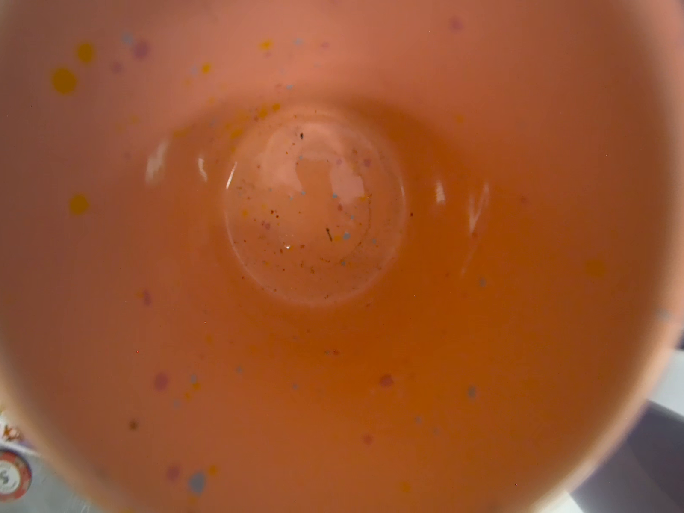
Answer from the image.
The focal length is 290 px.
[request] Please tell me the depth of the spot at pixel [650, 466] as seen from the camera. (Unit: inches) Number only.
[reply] 6.8
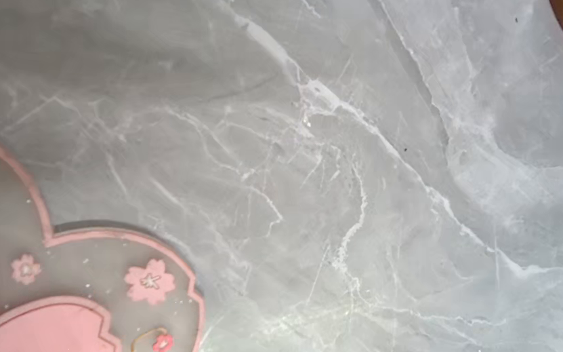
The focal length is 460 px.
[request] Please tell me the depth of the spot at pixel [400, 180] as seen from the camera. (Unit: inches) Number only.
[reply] 7.8
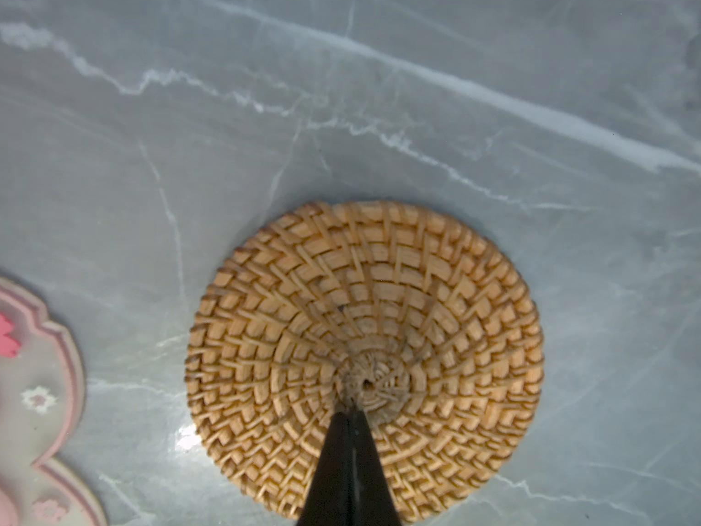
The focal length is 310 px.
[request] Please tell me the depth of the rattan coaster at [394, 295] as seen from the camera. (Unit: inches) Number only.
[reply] 3.4
